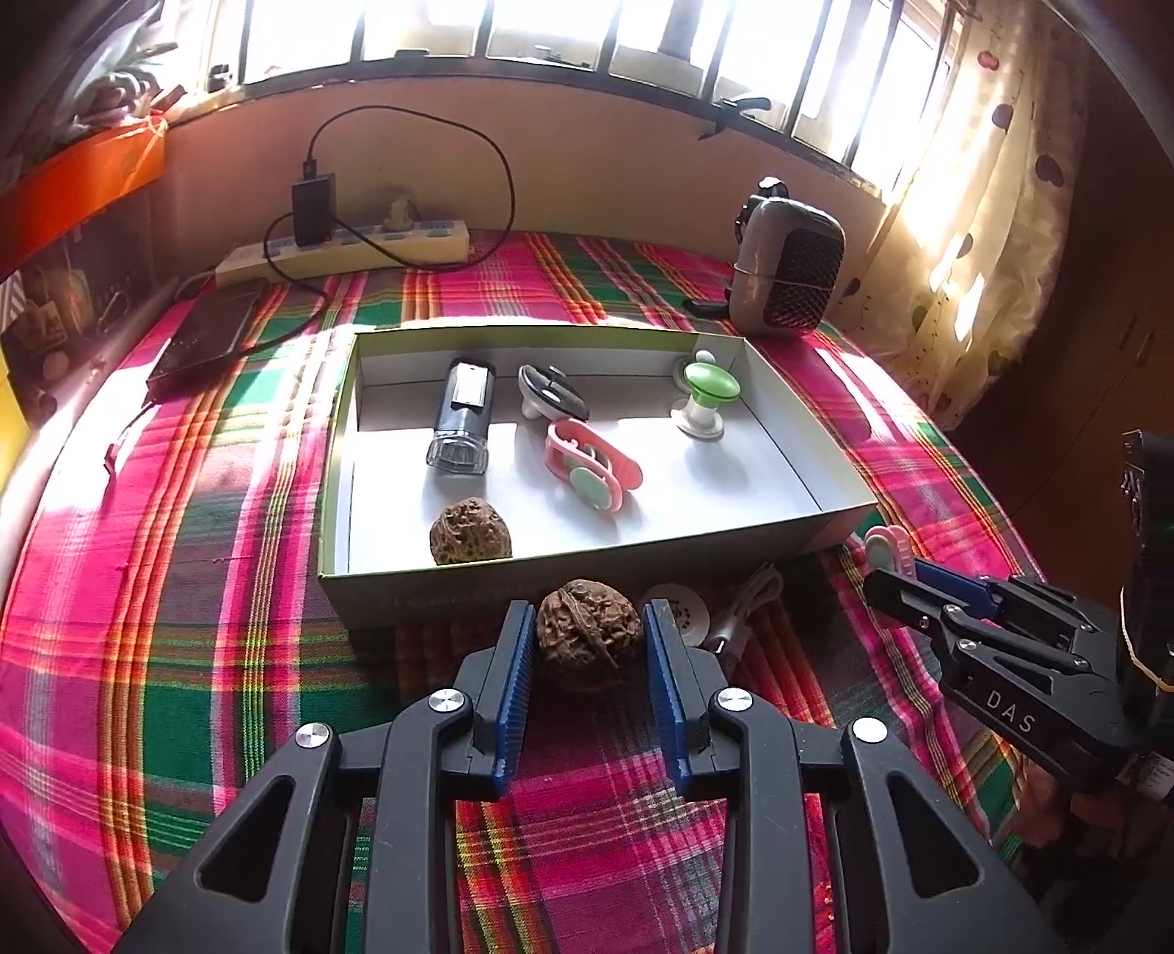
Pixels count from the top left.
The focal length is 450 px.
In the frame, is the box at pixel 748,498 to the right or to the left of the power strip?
right
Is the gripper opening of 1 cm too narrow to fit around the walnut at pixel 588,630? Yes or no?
yes
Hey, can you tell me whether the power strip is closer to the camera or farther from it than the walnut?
farther
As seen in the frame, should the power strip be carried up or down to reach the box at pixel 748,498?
down
